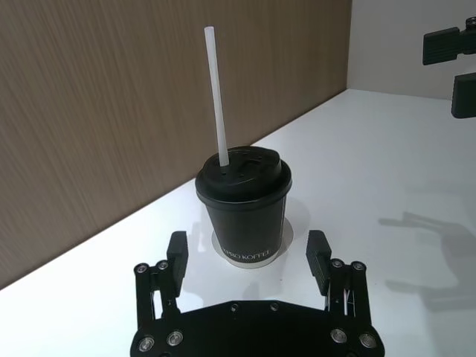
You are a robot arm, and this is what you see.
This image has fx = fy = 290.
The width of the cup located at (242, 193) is 7.6 cm.
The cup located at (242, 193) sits 23.6 cm from the camera.
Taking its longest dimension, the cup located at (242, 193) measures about 11.8 cm.
